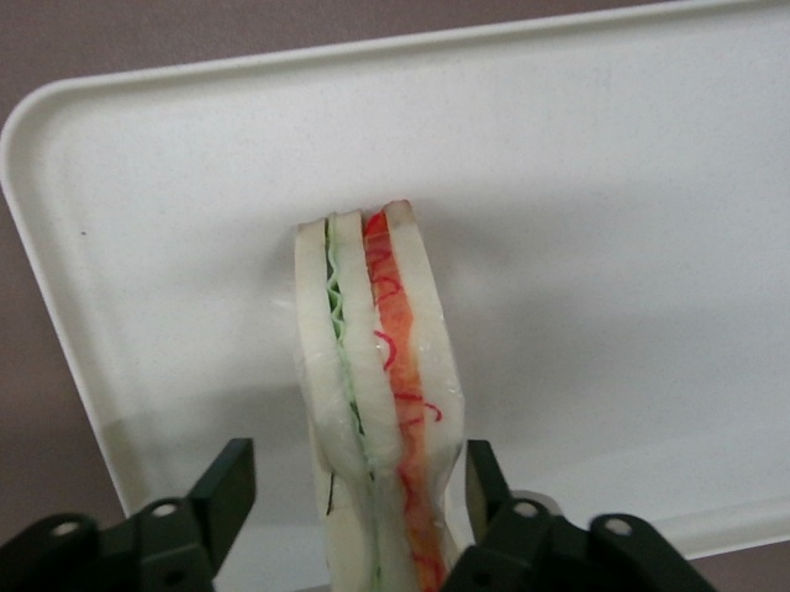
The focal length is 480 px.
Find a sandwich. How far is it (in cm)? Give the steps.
Pixel: (377, 406)
Edge pixels: (307, 411), (461, 390)
Apparent size = sqrt((461 - 307)^2 + (411 - 390)^2) = 155 px
Physical size: about 4.8 cm
Distance from the camera = focal length * physical size / apparent size = 480 * 4.8 / 155 = 14.9 cm
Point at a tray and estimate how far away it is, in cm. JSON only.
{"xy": [616, 185], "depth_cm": 20.5}
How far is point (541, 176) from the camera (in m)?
0.200
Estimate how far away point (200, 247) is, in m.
0.194
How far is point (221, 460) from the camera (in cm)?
13.6
